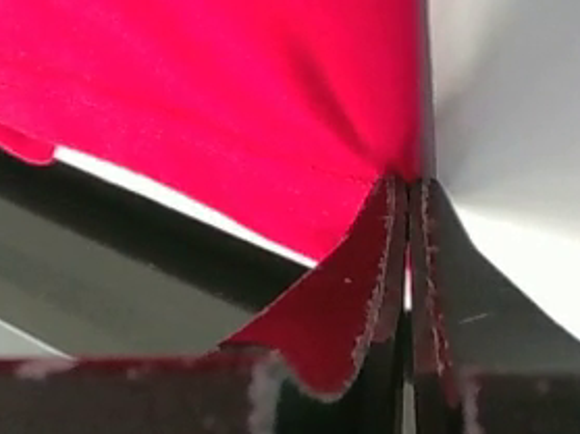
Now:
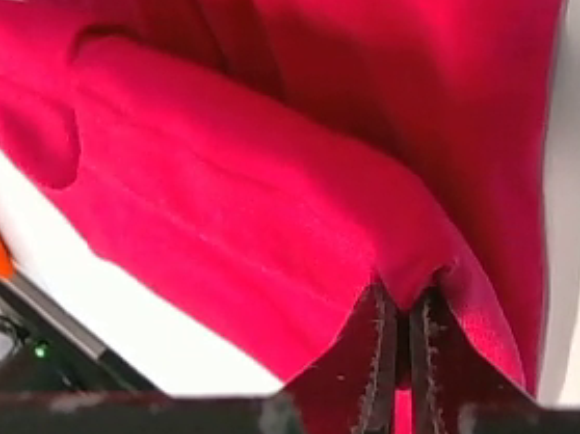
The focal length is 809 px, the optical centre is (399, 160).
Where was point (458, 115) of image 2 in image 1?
out of view
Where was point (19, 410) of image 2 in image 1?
on the gripper
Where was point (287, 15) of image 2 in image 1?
out of view
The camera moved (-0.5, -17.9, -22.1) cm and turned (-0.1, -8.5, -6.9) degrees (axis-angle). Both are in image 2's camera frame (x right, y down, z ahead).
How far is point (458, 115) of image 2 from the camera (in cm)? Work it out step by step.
Match in image 1: out of view, so can't triangulate
Depth ≈ 18.7 cm
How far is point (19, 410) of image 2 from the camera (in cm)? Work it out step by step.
Match in image 1: it moves with the camera, so can't triangulate
Depth ≈ 3.8 cm
